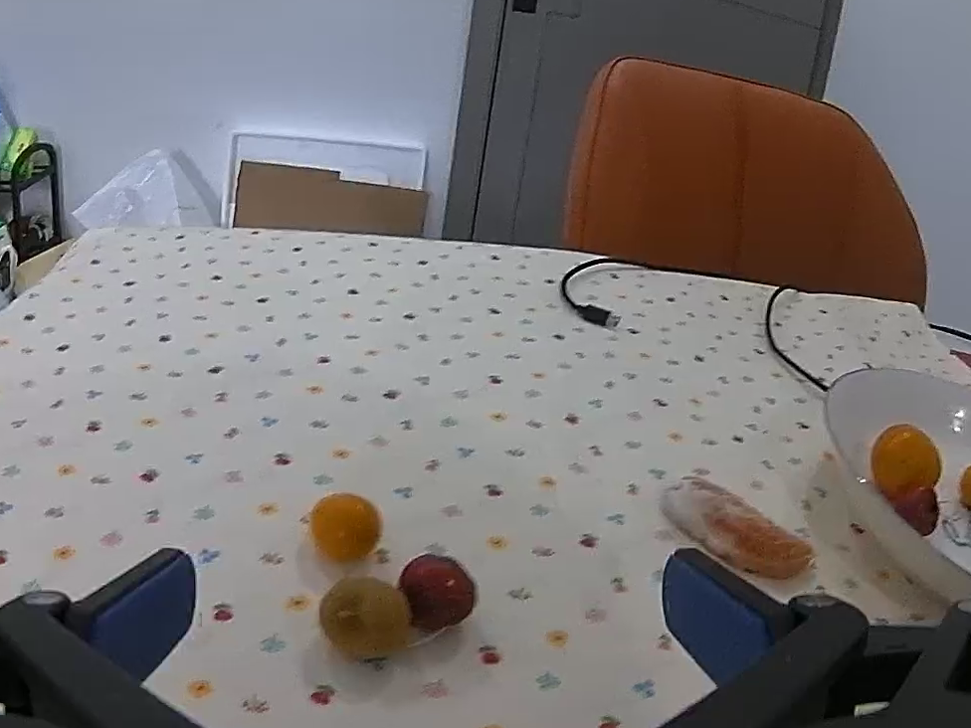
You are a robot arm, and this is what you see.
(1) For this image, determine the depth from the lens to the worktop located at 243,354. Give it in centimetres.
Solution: Looks like 37.7 centimetres.
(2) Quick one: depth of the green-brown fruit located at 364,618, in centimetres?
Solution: 21.4 centimetres or so.
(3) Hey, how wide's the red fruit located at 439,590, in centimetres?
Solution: Close to 2.2 centimetres.
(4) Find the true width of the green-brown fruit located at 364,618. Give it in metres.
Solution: Something like 0.028 metres.
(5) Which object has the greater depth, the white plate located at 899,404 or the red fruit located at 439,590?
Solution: The white plate is further away.
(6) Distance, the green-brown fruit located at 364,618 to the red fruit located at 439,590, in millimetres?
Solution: The distance is about 27 millimetres.
